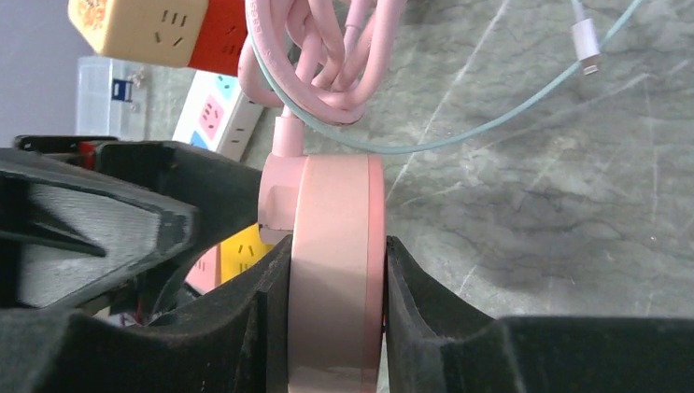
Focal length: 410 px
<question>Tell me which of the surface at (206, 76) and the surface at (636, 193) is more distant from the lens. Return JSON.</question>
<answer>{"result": "surface at (206, 76)"}</answer>
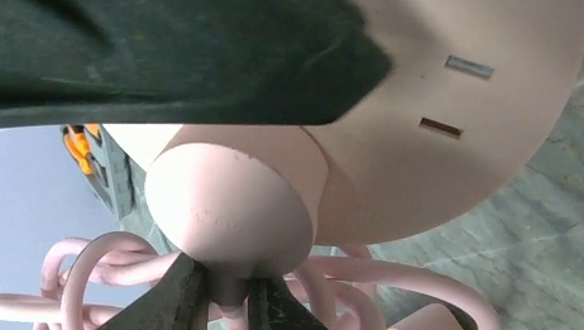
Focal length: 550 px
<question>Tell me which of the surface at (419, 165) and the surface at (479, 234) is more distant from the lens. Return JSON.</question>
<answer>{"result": "surface at (479, 234)"}</answer>
